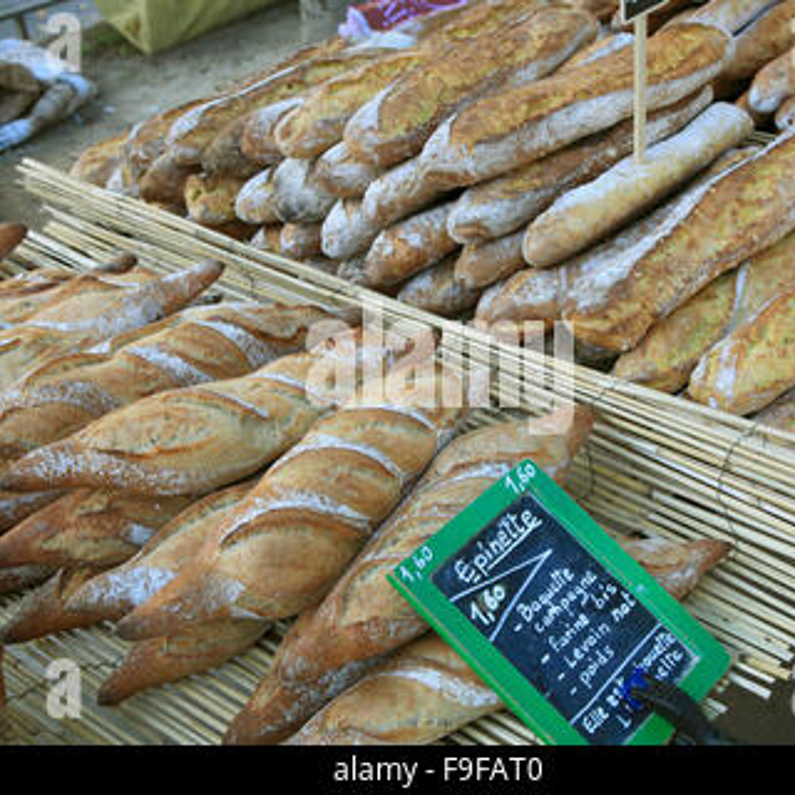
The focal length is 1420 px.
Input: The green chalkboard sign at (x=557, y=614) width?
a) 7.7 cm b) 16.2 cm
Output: b
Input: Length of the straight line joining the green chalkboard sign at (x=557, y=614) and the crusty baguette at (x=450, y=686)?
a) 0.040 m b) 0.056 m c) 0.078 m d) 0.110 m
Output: d
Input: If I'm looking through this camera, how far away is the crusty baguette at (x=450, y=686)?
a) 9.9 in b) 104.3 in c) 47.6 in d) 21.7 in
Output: c
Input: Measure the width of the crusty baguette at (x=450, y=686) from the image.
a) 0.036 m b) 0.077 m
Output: b
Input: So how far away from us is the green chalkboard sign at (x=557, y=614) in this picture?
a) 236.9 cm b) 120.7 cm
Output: b
